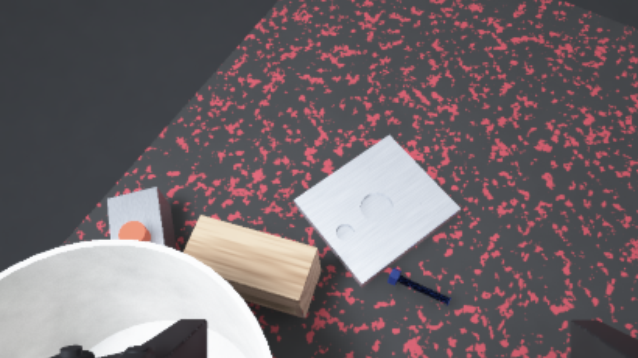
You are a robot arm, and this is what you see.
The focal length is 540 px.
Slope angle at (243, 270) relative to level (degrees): 0°
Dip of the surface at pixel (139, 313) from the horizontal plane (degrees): 80°
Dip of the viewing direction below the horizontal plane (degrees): 62°
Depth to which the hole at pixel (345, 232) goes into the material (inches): 0.2 inches
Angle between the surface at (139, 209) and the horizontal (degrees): 0°
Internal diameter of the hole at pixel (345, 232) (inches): 0.6 inches
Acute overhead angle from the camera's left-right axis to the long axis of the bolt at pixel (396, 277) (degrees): 28°
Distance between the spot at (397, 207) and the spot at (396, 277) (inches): 2.5 inches
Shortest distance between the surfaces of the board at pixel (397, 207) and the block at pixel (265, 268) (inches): 0.7 inches
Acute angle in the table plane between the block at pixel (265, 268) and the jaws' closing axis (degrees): 17°
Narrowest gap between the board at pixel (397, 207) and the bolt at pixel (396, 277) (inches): 0.2 inches
